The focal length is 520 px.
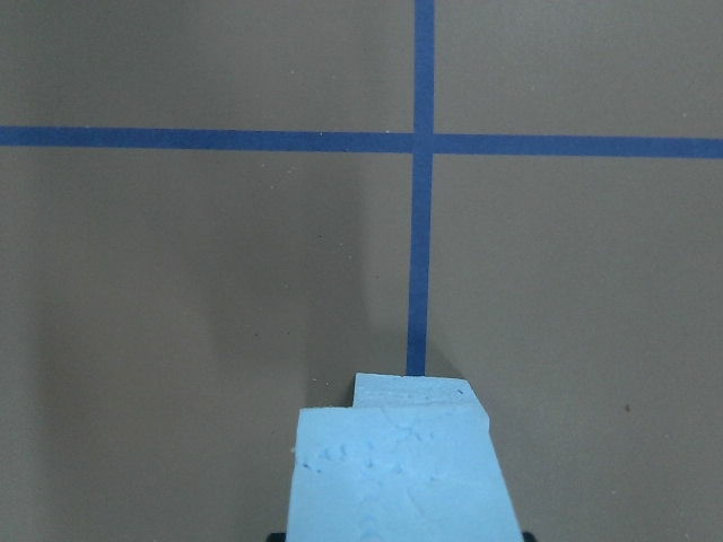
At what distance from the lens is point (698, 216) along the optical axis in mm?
269

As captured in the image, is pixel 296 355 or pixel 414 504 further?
pixel 296 355

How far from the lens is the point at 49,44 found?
0.266 m

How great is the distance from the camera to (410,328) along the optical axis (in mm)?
277

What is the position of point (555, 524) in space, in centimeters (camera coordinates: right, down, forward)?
(10.6, 13.7, 28.6)

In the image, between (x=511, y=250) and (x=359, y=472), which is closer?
(x=359, y=472)

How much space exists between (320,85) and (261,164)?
50 millimetres

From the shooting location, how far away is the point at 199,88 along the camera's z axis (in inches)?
10.51

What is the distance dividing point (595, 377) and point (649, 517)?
8.5cm

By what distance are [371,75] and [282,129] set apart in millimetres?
52

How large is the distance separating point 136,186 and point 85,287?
2.38 inches

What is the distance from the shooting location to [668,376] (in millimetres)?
277

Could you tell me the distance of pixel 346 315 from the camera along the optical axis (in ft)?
0.909

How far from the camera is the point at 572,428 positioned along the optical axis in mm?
281

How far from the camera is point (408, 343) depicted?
278 millimetres

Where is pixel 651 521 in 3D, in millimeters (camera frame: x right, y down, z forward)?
(158, 135, 285)

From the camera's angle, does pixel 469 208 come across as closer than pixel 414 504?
No

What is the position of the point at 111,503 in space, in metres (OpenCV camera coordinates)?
(-0.139, 0.127, 0.290)

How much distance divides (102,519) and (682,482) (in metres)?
0.319

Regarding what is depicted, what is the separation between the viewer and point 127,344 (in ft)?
0.921

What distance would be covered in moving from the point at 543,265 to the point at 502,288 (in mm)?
24
